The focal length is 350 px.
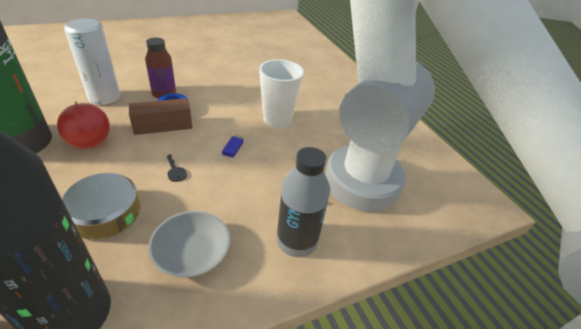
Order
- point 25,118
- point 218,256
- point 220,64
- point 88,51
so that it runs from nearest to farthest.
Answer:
point 218,256
point 25,118
point 88,51
point 220,64

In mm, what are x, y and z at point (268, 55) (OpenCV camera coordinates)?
(-52, -254, 823)

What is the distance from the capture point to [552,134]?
28.1 cm

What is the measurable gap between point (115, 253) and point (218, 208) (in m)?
0.131

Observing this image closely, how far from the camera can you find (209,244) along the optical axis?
1.397ft

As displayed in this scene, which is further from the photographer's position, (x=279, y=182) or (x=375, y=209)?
(x=279, y=182)

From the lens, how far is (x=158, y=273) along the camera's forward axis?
0.396 m

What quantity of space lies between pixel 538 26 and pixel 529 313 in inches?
44.72

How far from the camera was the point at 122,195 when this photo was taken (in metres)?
0.430

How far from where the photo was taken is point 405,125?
1.268 ft

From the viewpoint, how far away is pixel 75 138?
0.498 m

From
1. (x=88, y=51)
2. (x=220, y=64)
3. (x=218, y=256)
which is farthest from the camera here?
(x=220, y=64)

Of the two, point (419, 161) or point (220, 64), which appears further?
point (220, 64)

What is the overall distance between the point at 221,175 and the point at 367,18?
29.1 cm

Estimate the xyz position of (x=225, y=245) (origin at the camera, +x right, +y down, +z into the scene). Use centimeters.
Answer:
(-7.5, 9.3, 41.0)

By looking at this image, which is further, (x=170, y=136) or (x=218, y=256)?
(x=170, y=136)

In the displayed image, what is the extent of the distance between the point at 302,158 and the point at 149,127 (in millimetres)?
326

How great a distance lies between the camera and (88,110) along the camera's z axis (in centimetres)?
50.6

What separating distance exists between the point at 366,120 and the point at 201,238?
0.243m

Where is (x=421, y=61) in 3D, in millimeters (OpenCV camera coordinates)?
(881, -696, 2388)

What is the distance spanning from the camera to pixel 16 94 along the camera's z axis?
46.3cm

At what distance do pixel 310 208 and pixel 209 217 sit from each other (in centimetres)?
14.0

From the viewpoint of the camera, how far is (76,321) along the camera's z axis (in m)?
0.314
